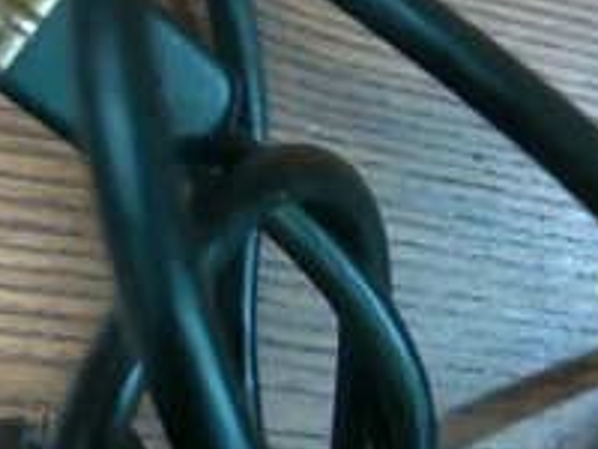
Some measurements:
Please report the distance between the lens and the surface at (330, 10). 136 millimetres.
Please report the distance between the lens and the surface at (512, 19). 149 millimetres.
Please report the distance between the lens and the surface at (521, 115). 93 millimetres.
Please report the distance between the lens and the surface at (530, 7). 150 millimetres.
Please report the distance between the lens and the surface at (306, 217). 104 millimetres.
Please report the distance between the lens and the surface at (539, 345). 159 millimetres.
